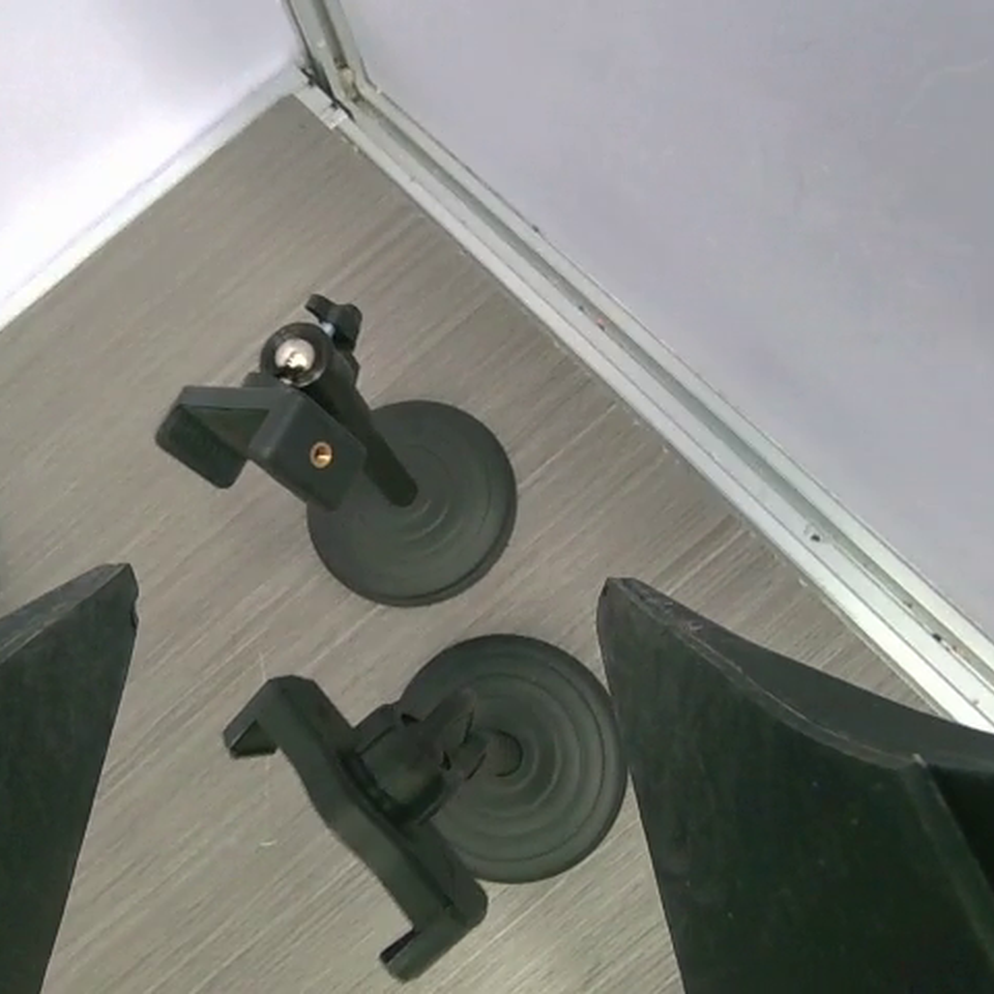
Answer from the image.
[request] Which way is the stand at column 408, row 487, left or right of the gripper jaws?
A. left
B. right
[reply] B
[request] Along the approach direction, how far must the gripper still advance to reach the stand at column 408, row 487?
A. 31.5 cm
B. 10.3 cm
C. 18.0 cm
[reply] C
